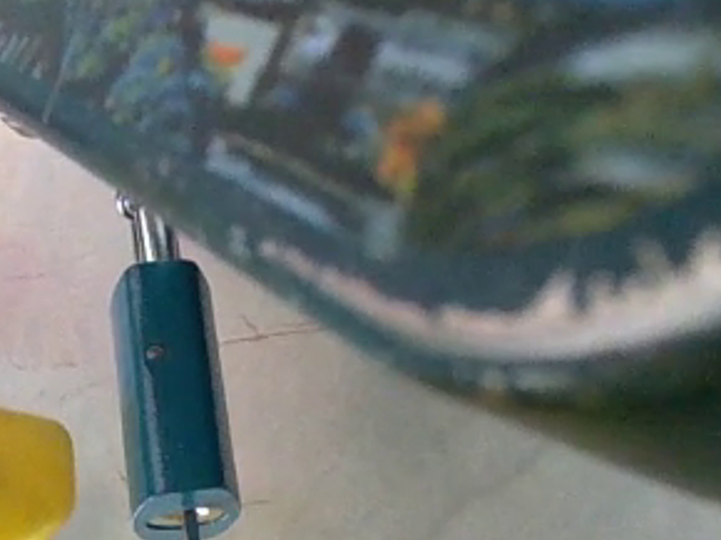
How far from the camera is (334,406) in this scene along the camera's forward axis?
14.1 centimetres

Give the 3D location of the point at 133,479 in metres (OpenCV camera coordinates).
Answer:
(-0.022, 0.020, 0.092)

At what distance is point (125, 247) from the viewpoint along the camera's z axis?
20.5cm

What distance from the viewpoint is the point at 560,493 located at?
0.11 m

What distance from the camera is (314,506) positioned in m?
0.14

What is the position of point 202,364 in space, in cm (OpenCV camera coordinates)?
(-1.6, 0.9, 9.7)

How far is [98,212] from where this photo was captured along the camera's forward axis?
0.22 m

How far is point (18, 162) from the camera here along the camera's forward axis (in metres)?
0.27

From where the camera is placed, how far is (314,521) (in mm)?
136

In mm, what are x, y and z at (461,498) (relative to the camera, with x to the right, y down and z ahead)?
(12, 28, 119)

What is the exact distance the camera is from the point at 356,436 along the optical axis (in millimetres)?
136

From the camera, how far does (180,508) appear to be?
0.300 ft
